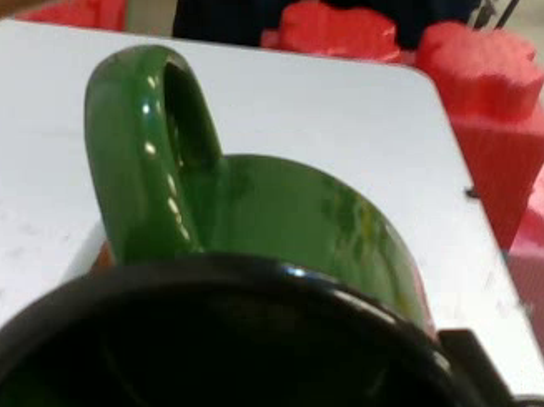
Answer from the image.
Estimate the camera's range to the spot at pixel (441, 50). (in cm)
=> 104.1 centimeters
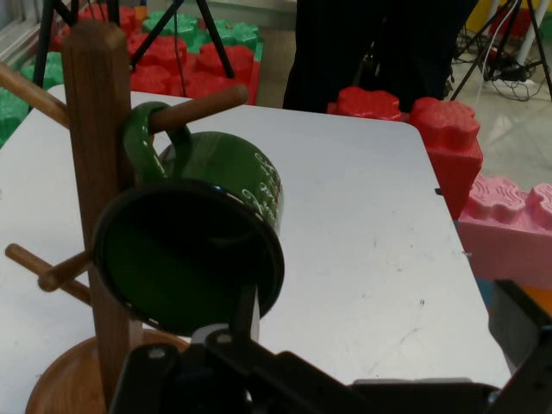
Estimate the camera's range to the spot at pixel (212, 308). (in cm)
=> 27.8 centimeters
